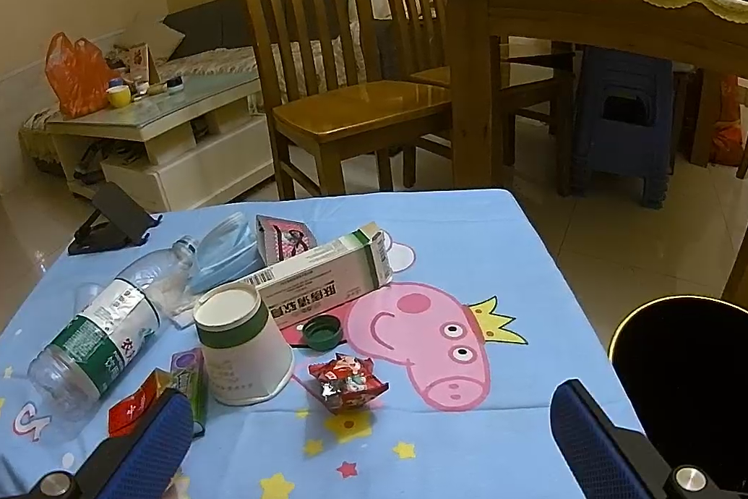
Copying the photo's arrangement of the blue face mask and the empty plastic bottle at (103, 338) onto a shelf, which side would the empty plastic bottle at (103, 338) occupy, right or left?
left
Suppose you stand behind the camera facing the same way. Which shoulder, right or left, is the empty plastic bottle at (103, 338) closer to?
left
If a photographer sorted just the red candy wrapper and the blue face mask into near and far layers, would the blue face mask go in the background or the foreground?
the background
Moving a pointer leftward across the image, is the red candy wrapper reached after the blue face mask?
no
